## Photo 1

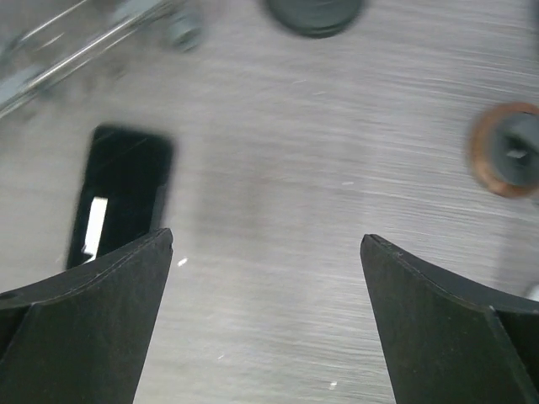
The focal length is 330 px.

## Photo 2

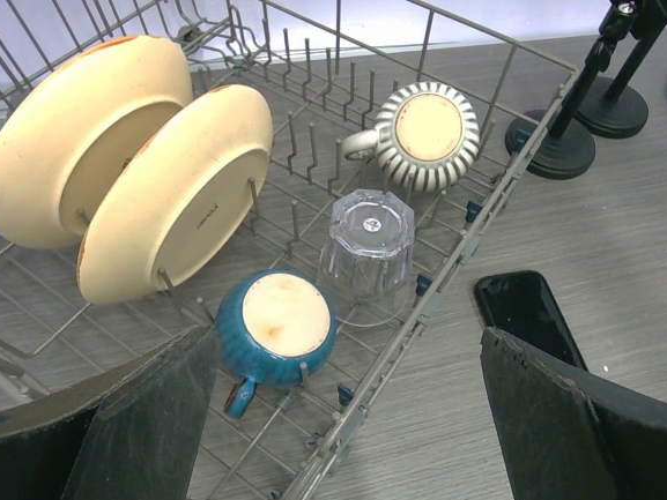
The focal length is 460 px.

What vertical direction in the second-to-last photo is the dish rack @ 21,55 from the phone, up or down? up
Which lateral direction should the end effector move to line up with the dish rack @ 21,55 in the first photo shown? left
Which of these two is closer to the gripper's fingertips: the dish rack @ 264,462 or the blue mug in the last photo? the blue mug
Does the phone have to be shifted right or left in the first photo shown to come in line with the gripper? right
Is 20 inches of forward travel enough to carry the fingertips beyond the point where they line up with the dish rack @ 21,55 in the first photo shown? yes
